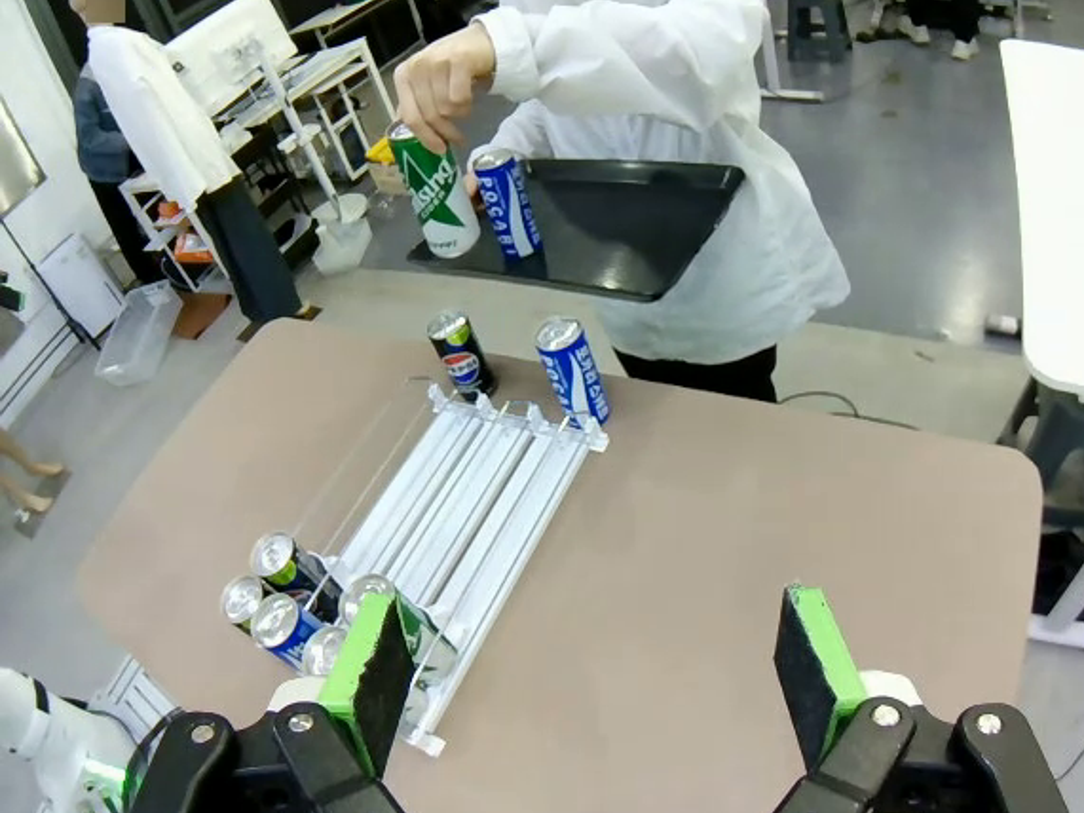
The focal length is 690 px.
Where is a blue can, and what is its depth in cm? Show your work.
Pixel: (566, 359)
Edges: (552, 318), (587, 414)
Apparent size = √((587 − 552)² + (414 − 318)²) = 102 px
Real size ≈ 11.2 cm
Distance from the camera = focal length × real size ÷ apparent size = 690 × 11.2 ÷ 102 = 75.8 cm
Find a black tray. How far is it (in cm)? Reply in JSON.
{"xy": [627, 226], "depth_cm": 81.3}
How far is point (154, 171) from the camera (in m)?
1.888
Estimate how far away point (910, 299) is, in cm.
200.5
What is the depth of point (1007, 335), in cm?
182.1
